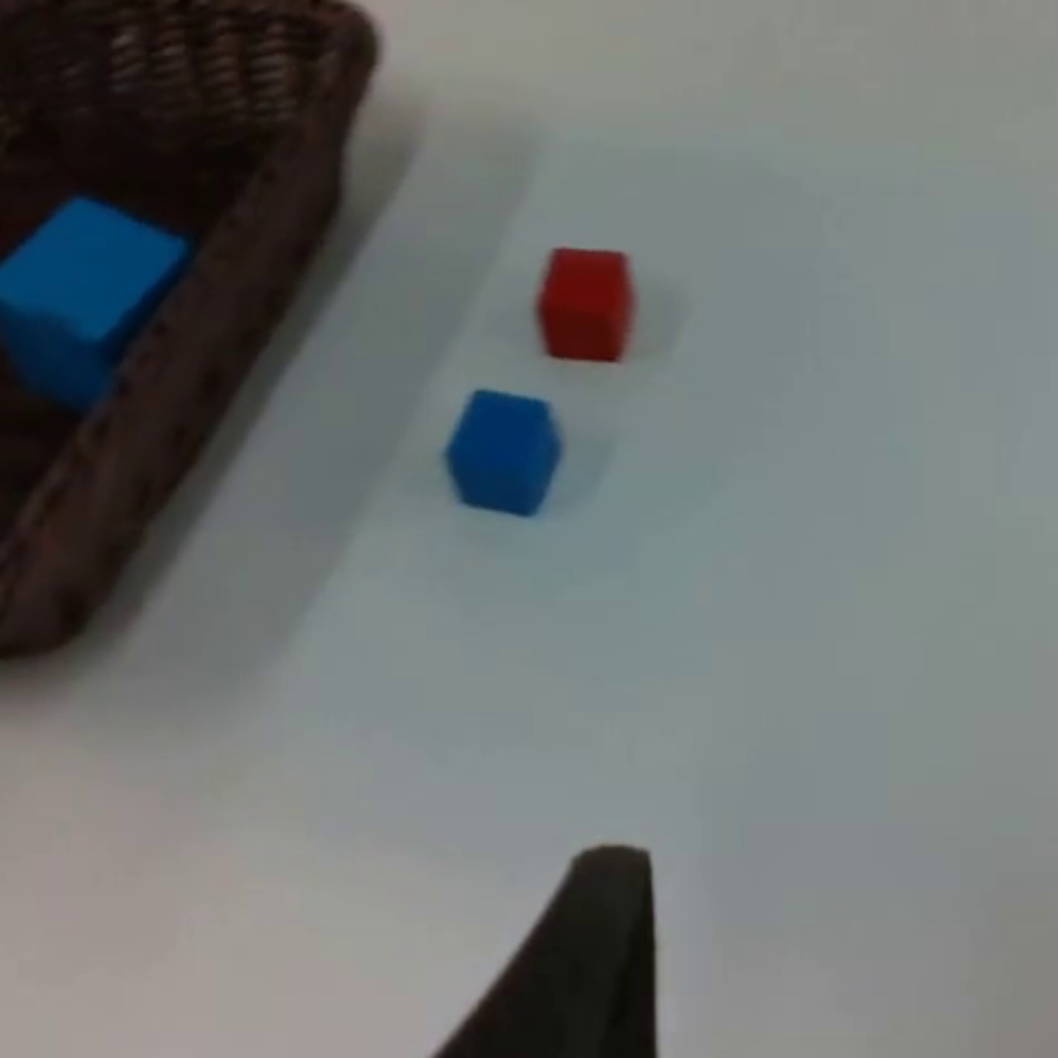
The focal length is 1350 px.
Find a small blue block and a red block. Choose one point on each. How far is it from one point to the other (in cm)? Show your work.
Small blue block: pixel (505, 452), depth: about 46.1 cm
Red block: pixel (590, 303), depth: about 49.5 cm
Offset across the image: about 6.3 cm
Depth offset = 49.5 - 46.1 = 3.4 cm
Straight-line distance = sqrt(offset across the image^2 + depth offset^2) = sqrt(6.3^2 + 3.4^2) = 7.2 cm
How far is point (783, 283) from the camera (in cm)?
52.9
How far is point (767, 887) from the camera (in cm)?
40.1
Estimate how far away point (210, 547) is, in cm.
48.3
